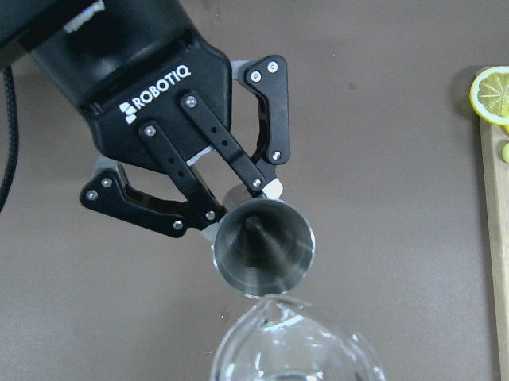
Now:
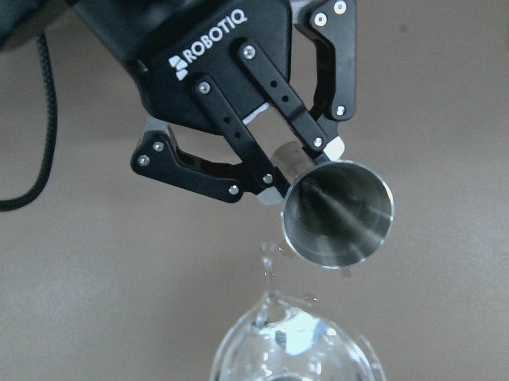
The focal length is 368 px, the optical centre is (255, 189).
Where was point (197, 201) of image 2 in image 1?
[157, 240]
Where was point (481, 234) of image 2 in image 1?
[430, 277]
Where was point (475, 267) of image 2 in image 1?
[425, 309]
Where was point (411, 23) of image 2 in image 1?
[360, 81]
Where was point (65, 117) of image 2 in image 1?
[31, 156]
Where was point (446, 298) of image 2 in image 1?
[399, 340]
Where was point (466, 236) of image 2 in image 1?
[415, 278]
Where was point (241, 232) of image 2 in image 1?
[199, 272]
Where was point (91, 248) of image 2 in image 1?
[47, 286]
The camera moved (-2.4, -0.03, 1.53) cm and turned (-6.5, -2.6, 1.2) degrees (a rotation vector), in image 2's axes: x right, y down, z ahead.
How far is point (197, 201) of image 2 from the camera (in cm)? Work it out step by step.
Match in image 1: (157, 240)
Lens distortion: small
Without the rotation = (157, 240) rotated by (6.5, 2.6, -1.2) degrees = (176, 199)
Parallax in x = 176 - 197 = -21 px
Pixels from centre = 176 - 255 = -79 px
Depth = (focal length * move right - pixels from centre * move ahead) / parallax = (368 * (-2.4) - (-79) * 1.53) / (-21) = (-883.2 - (-120.87)) / (-21) = -762.33 / (-21) = 36.3 cm
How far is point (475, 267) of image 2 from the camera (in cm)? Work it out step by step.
Match in image 1: (425, 309)
Lens distortion: small
Without the rotation = (425, 309) rotated by (6.5, 2.6, -1.2) degrees = (442, 263)
Parallax in x = 442 - 475 = -33 px
Pixels from centre = 442 - 255 = 187 px
Depth = (focal length * move right - pixels from centre * move ahead) / parallax = (368 * (-2.4) - 187 * 1.53) / (-33) = (-883.2 - 286.11) / (-33) = -1169.31 / (-33) = 35.4 cm
